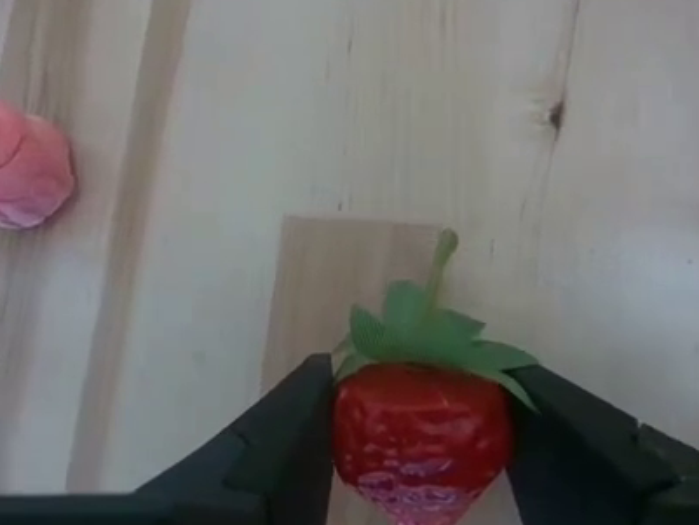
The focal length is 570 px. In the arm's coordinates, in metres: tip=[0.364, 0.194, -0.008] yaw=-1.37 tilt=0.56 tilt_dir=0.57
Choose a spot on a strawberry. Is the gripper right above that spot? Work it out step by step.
Strawberry: pixel (422, 449)
Spot straight below the gripper: (417, 373)
Offset right in the image ≈ 0.003 m
Offset up in the image ≈ -0.011 m
Image right, in the arm's axes = (cos(yaw), sin(yaw)) = (cos(-1.37), sin(-1.37)) = (0.199, -0.980)
Image up, in the arm's axes = (-sin(yaw), cos(yaw)) = (0.980, 0.199)
Move = offset right × image right + offset up × image up = 0.003 × (0.199, -0.980) + (-0.011) × (0.980, 0.199) = (-0.010, -0.005) m
Goal = tip + move = (0.364, 0.194) + (-0.010, -0.005) = (0.354, 0.189) m
Length of the move = √((-0.010)² + (-0.005)²) = 0.011 m
Lined up (within 0.02 m)? 0.011 < 0.02, so yes
